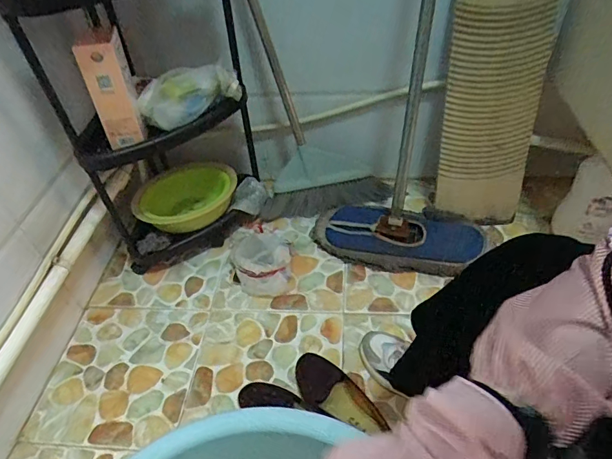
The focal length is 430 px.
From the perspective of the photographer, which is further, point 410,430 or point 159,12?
point 159,12

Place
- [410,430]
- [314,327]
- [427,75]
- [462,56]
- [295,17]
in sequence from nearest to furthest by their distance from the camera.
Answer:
[410,430]
[462,56]
[427,75]
[314,327]
[295,17]

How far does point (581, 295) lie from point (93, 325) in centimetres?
94.4

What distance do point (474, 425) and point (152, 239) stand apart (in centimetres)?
86.6

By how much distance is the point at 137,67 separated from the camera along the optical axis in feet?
3.026

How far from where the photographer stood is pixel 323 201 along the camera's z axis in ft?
3.646

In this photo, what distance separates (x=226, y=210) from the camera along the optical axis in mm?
1072

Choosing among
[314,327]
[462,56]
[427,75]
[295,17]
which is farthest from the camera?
[295,17]

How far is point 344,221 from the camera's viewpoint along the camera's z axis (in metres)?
1.060

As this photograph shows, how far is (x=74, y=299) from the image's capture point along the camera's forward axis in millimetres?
946

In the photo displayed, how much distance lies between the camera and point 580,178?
33.95 inches

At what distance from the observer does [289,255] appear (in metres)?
1.008

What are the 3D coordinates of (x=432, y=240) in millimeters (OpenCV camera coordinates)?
(288, 26, 990)

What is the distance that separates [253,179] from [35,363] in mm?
600

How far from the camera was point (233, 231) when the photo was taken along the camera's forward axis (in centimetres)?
110.4

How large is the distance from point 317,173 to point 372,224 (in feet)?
0.612

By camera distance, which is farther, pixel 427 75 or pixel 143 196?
pixel 143 196

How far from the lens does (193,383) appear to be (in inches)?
33.46

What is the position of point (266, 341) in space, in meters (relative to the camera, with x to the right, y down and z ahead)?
(-0.083, 0.237, 0.910)

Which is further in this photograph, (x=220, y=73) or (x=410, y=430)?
(x=220, y=73)

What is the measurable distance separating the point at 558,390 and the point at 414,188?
2.829 ft

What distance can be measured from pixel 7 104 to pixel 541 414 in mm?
889

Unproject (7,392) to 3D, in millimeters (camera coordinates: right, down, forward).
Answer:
(-536, 294, 778)
